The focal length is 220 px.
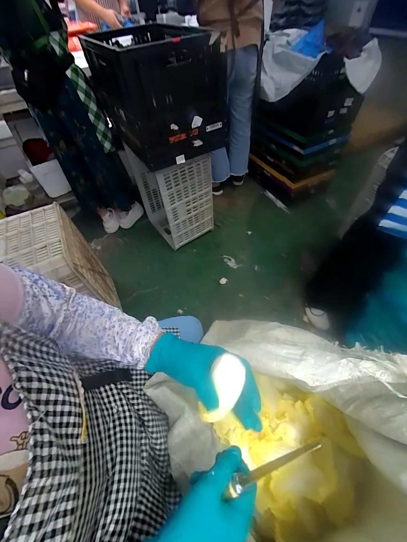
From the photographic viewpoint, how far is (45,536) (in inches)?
6.77

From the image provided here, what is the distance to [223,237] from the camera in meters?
1.603

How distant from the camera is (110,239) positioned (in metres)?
1.754

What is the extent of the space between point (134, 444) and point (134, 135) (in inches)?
44.25

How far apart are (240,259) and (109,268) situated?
0.920 metres

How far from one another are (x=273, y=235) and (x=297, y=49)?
142.9 cm

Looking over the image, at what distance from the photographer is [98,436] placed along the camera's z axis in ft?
1.078

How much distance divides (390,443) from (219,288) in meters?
1.089

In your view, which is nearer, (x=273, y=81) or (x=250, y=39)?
(x=250, y=39)

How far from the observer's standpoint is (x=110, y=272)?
1522 millimetres

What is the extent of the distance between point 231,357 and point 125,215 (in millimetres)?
1745

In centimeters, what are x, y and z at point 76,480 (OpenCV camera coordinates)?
(-12.5, 20.6, 21.4)

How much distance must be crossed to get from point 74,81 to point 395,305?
5.629 feet

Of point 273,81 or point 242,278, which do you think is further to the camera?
point 273,81

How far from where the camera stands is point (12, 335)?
212 millimetres

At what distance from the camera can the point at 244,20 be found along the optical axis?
4.202ft

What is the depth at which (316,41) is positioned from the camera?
1.501m

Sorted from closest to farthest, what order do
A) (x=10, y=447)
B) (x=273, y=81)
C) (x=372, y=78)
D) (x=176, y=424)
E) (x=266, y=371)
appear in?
(x=10, y=447)
(x=266, y=371)
(x=176, y=424)
(x=372, y=78)
(x=273, y=81)

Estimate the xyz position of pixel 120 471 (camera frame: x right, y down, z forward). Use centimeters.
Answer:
(-12.1, 29.4, 31.9)

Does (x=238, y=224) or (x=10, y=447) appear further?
(x=238, y=224)

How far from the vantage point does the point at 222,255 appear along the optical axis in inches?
60.21

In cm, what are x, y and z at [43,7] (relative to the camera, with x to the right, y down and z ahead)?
(-65.6, -108.4, 89.4)

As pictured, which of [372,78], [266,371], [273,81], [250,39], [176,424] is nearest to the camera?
[266,371]
